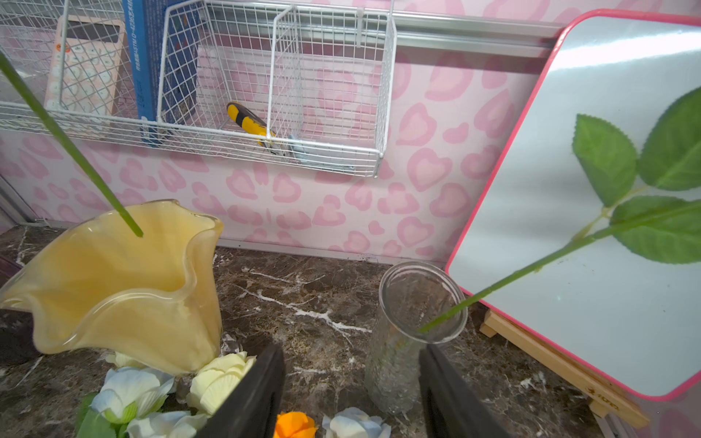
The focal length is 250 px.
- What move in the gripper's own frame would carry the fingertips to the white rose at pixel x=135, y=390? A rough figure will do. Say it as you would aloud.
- Two hundred forty-six millimetres to the left, two hundred two millimetres down and one hundred six millimetres forward
